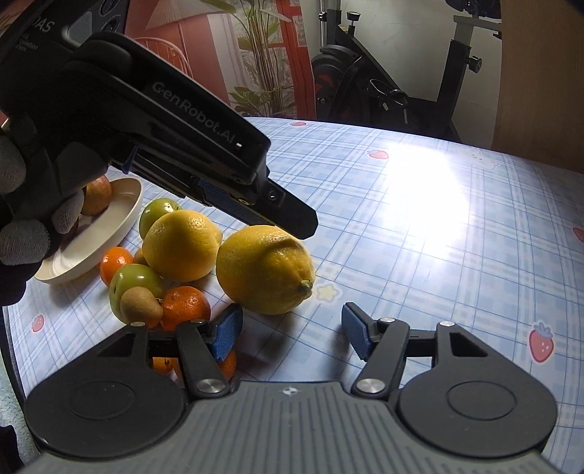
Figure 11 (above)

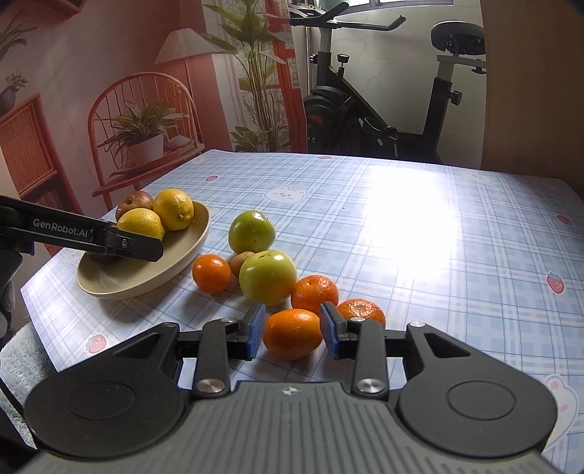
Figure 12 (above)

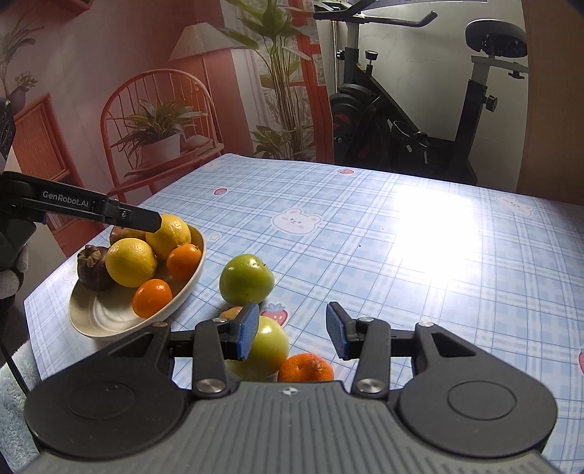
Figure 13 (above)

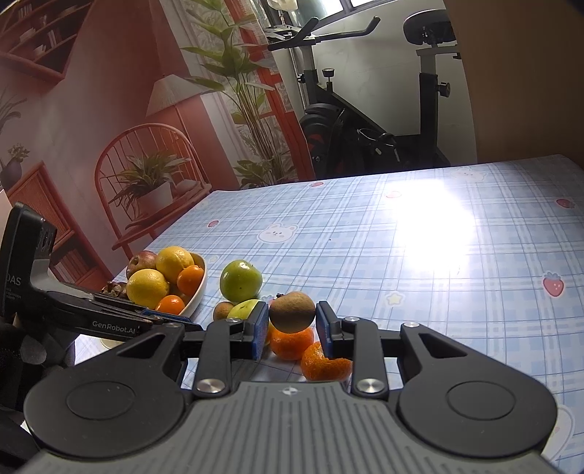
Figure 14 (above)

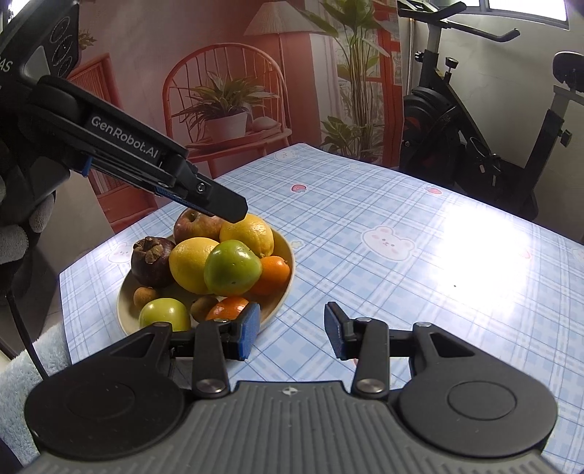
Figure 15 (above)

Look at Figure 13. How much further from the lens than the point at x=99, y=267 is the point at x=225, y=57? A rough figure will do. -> The gap is 20 inches.
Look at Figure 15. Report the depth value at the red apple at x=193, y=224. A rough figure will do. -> 11 inches, roughly.
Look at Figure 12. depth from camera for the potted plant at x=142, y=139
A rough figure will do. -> Estimated at 32 inches.
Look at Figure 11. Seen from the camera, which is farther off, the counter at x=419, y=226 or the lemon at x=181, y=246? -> Looks like the counter.
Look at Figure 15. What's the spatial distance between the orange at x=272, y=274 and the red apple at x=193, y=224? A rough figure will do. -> Around 4 inches, point to point.
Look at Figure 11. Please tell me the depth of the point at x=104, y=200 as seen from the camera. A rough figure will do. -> Looks like 12 inches.
